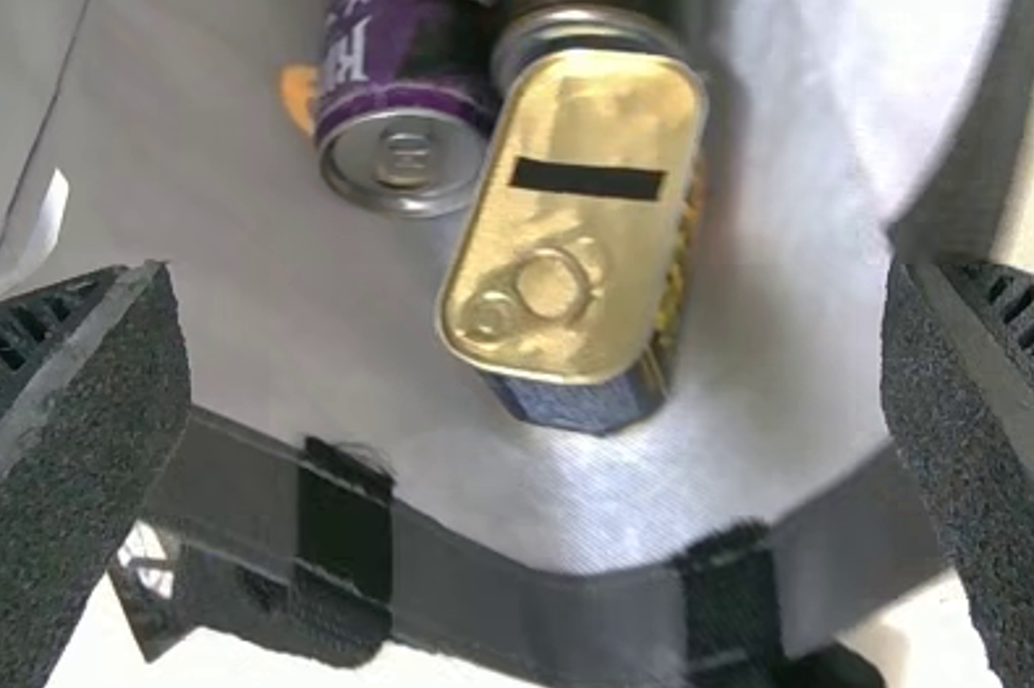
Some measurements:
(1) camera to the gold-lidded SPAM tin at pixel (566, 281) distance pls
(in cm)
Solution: Around 26.2 cm
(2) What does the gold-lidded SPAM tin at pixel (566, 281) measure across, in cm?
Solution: Around 5.7 cm
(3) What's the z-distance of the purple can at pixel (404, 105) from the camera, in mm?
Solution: Around 296 mm
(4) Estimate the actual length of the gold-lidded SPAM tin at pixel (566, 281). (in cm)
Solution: Around 10.5 cm
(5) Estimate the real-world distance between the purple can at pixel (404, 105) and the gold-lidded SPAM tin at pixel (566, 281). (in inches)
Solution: Around 3.0 in
